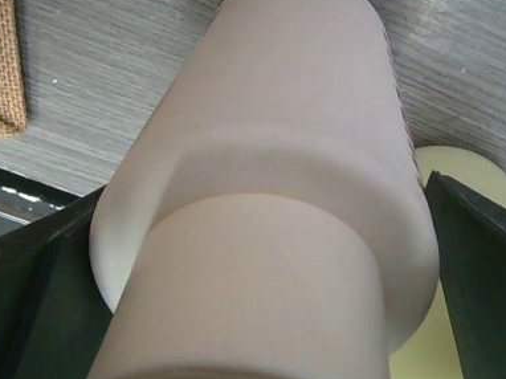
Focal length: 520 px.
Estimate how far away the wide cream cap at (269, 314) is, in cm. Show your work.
True size ~ 4.3 cm
Opposite edges: (115, 314), (384, 314)
Size in pixels = 384 - 115 = 269 px
Distance = focal length * true size / size in pixels = 520 * 4.3 / 269 = 8.3 cm
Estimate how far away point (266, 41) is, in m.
0.129
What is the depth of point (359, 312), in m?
0.081
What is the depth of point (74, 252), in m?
0.102
